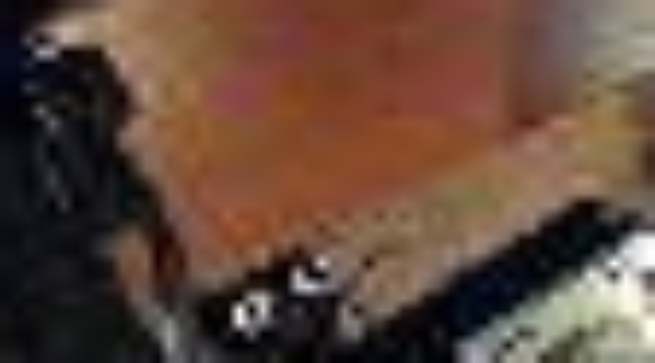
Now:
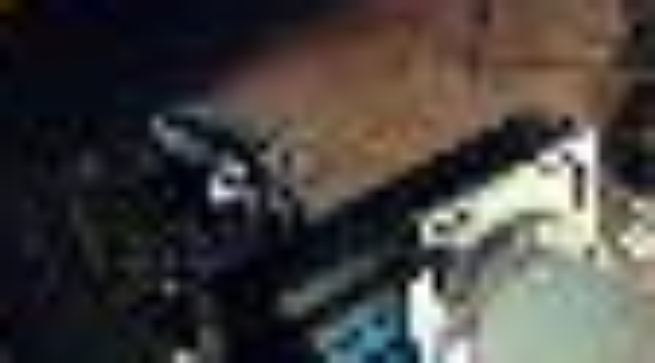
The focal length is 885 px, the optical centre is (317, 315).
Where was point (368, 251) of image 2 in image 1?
out of view
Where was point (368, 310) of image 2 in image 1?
out of view
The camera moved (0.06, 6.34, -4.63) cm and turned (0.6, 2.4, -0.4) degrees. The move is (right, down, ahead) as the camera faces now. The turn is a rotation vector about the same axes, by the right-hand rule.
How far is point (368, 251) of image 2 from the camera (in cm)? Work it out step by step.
Match in image 1: out of view, so can't triangulate
Depth by eye ≈ 42.5 cm
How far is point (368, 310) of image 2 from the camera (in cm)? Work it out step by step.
Match in image 1: out of view, so can't triangulate
Depth by eye ≈ 44.2 cm
